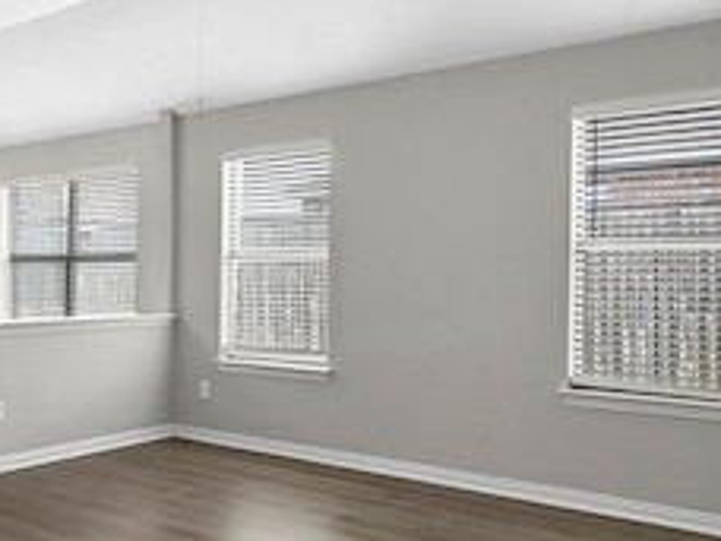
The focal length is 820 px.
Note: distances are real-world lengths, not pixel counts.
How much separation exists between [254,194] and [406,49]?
1.50 meters

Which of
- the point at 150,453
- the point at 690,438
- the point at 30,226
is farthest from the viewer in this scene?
the point at 30,226

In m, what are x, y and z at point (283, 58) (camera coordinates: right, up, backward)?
(-0.52, 1.30, -5.11)

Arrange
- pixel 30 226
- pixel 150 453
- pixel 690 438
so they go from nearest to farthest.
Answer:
pixel 690 438, pixel 150 453, pixel 30 226

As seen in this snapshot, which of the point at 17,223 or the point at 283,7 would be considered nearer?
the point at 283,7

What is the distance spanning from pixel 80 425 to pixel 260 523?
1.75 m

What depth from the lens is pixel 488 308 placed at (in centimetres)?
485

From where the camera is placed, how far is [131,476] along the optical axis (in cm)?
449

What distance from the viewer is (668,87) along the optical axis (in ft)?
14.7

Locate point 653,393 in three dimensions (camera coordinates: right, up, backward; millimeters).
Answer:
(1335, -612, -4501)

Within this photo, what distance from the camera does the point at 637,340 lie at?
458 cm

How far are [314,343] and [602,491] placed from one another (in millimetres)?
1863

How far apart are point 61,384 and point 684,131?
11.8ft

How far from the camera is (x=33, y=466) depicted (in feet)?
14.7

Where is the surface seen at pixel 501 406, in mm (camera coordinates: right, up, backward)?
(693, -748, -4797)

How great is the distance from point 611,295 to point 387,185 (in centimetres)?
137

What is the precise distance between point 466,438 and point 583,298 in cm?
97

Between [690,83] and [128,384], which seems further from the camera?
[128,384]

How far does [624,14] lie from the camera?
439 centimetres

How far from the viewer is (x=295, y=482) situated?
467 cm

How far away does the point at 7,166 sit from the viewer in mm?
7293

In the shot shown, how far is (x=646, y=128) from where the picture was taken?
4.58 metres
